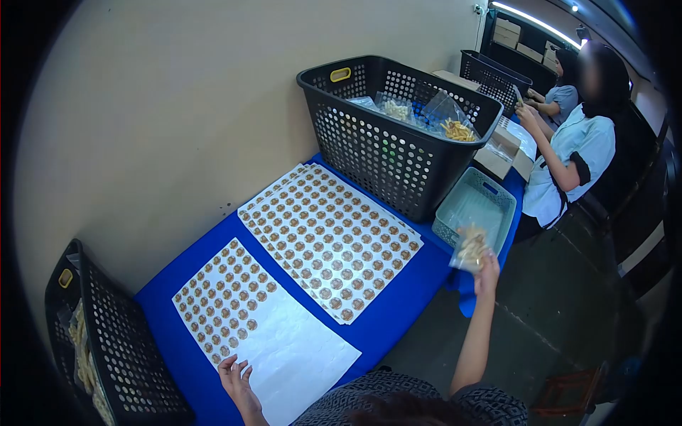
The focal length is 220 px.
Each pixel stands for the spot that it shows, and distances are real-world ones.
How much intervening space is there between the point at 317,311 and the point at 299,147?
56.3cm

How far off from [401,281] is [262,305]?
1.229 feet

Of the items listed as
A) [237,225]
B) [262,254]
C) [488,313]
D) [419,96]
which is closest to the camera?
[488,313]

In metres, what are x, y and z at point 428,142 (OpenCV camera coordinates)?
(0.156, -0.122, 0.384)

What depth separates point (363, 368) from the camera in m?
0.411

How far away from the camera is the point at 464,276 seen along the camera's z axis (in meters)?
0.631

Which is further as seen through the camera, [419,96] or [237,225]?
[419,96]

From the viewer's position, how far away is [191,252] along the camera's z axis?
0.583 meters

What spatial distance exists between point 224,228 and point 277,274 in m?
0.263

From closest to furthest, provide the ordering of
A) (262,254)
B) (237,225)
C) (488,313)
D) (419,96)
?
(488,313) → (262,254) → (237,225) → (419,96)

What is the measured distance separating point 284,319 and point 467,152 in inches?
22.86

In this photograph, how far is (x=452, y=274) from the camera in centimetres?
60.9

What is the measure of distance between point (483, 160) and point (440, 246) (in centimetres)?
40.4

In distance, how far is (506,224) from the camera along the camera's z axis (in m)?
0.576

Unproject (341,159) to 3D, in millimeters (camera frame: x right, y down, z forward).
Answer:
(-16, -147, 678)

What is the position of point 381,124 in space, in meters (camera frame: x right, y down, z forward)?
(0.075, -0.176, 0.443)

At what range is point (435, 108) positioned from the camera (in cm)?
70.6

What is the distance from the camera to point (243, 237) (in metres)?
0.625

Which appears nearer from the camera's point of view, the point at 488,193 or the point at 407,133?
the point at 407,133

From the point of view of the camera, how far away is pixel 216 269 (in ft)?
1.818

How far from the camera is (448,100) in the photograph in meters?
0.641

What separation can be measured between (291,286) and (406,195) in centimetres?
38.9

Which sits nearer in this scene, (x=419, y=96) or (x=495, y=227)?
(x=495, y=227)
